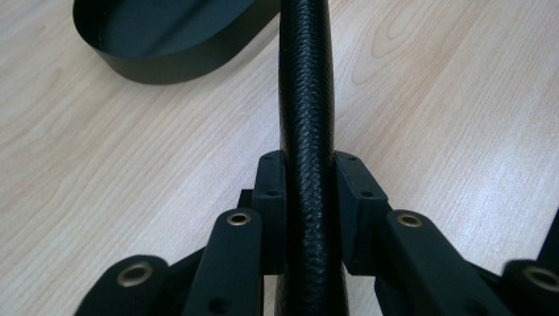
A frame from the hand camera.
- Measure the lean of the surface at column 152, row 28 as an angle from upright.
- about 89 deg
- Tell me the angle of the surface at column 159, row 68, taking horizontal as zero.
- about 88 deg
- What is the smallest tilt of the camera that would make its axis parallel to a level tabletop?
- about 66 deg
